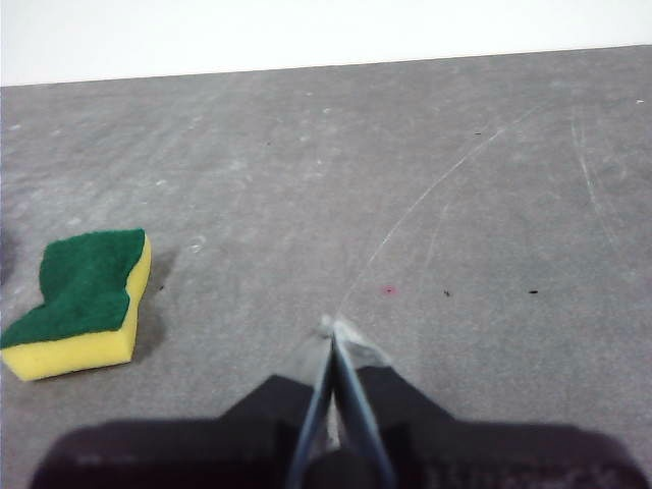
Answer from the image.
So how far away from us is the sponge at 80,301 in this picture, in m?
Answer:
I'd say 0.268 meters.
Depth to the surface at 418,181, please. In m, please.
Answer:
Roughly 0.418 meters.
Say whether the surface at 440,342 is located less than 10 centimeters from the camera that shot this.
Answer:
no
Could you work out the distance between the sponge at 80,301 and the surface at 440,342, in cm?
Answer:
It comes to 21.0 centimeters.
